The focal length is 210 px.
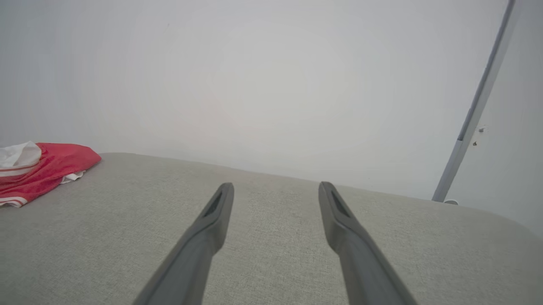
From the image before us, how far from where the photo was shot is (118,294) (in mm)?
219

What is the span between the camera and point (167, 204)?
1.164 ft

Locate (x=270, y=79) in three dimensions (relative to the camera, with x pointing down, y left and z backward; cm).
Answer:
(-24.5, 0.7, -57.1)

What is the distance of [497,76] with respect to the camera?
1.582 feet

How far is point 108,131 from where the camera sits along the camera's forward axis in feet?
2.635

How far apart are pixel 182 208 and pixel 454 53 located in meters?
0.647

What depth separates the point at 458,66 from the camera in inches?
17.79

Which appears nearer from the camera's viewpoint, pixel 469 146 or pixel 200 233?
pixel 200 233

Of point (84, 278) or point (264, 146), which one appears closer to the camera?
point (84, 278)

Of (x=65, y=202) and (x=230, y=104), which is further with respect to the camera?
(x=230, y=104)

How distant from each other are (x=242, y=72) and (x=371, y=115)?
367 mm

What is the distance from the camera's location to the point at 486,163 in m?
0.573

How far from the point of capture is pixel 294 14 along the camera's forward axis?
494 millimetres

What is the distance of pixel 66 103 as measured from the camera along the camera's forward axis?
80.3 centimetres

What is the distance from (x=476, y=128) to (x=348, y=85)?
37.5 centimetres

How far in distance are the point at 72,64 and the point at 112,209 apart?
0.744 meters

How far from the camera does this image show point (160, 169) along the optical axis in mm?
490

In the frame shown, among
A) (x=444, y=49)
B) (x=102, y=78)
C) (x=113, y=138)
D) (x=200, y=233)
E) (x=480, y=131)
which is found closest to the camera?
(x=200, y=233)

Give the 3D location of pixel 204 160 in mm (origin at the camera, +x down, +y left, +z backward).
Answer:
(-31, 241, -737)

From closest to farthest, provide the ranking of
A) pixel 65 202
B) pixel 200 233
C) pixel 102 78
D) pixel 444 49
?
pixel 200 233, pixel 65 202, pixel 444 49, pixel 102 78

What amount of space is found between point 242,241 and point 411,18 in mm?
571

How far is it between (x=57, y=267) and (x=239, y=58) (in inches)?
22.12

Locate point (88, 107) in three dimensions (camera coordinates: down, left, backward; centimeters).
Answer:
(-23.7, 70.8, -78.0)
